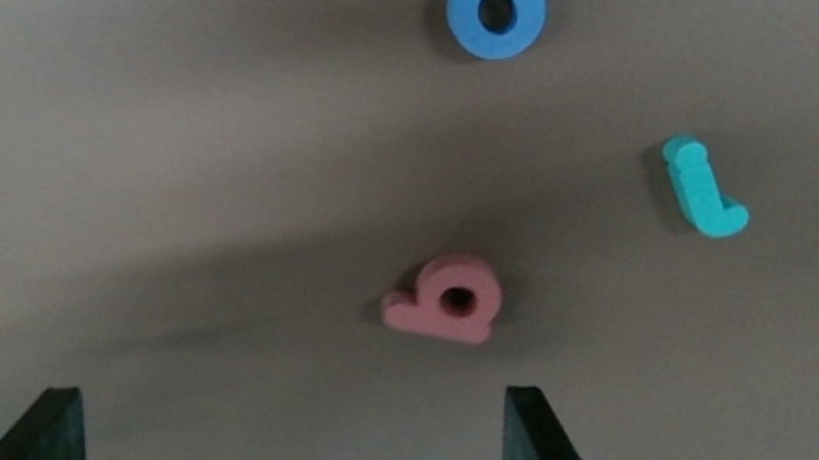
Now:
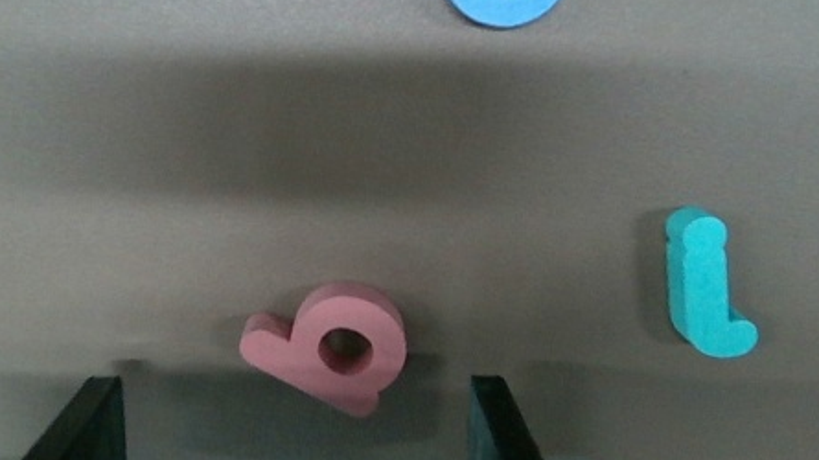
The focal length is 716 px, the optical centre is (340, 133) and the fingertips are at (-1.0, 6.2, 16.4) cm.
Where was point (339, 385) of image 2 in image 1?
[459, 326]
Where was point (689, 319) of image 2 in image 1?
[695, 214]
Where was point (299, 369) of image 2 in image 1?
[429, 323]
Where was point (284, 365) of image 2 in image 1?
[417, 323]
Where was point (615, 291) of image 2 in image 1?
[638, 208]
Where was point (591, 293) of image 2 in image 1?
[621, 213]
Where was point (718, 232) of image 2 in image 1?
[700, 152]
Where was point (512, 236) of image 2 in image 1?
[555, 190]
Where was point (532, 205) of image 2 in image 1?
[564, 166]
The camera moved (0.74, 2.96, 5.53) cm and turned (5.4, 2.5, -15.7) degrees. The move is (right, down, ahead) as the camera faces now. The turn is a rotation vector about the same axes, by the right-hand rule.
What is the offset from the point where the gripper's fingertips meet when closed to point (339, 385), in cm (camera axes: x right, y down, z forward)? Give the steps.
Same point in image 1: (459, 326)
Lens distortion: small
Without the rotation = (459, 326) rotated by (-5.4, -2.5, 15.7) degrees = (363, 420)
Disparity in y = 420 - 385 = 35 px
Pixels from centre = 420 - 133 = 287 px
Depth = (focal length * move down - pixels from centre * move ahead) / disparity = (716 * 2.96 - 287 * 5.53) / 35 = (2119.36 - 1587.11) / 35 = 532.25 / 35 = 15.2 cm
Right of the camera = (x - centre x) * depth / focal length = (339 - 340) * 15.2 / 716 = 0.0 cm
Down from the camera = (y - centre y) * depth / focal length = (385 - 133) * 15.2 / 716 = 5.3 cm
From the fingertips = (right, down, depth) - fingertips = (0.0, 5.3, 15.2) - (-1.0, 6.2, 16.4) = (1.0, -0.9, -1.2) cm
If I closed now, would that point be between the fingertips? yes
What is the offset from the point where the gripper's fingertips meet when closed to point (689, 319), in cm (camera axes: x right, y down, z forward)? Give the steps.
Same point in image 1: (695, 214)
Lens distortion: small
Without the rotation = (695, 214) rotated by (-5.4, -2.5, 15.7) degrees = (620, 370)
Disparity in x = 620 - 689 = -69 px
Pixels from centre = 620 - 340 = 280 px
Depth = (focal length * move right - pixels from centre * move ahead) / disparity = (716 * 0.74 - 280 * 5.53) / (-69) = (529.84 - 1548.4) / (-69) = -1018.56 / (-69) = 14.8 cm
Right of the camera = (x - centre x) * depth / focal length = (689 - 340) * 14.8 / 716 = 7.2 cm
Down from the camera = (y - centre y) * depth / focal length = (319 - 133) * 14.8 / 716 = 3.8 cm
From the fingertips = (right, down, depth) - fingertips = (7.2, 3.8, 14.8) - (-1.0, 6.2, 16.4) = (8.2, -2.4, -1.6) cm
If I closed now, would that point be between the fingertips? no
